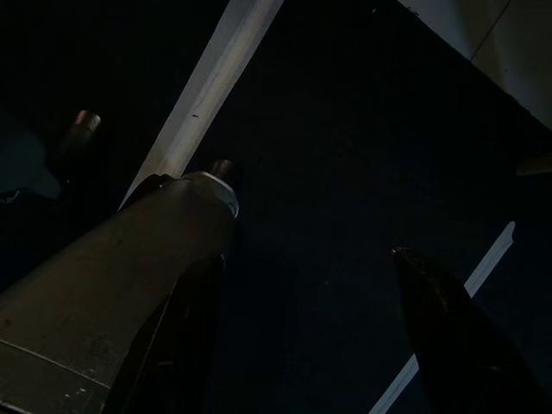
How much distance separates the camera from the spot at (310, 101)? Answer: The depth is 24.4 inches.
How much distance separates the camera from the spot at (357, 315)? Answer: The depth is 28.9 inches.
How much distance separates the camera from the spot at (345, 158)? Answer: The depth is 25.7 inches.
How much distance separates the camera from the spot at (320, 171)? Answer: The depth is 25.7 inches.
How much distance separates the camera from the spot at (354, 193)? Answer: The depth is 26.4 inches.
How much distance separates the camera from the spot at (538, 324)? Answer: The depth is 31.0 inches.
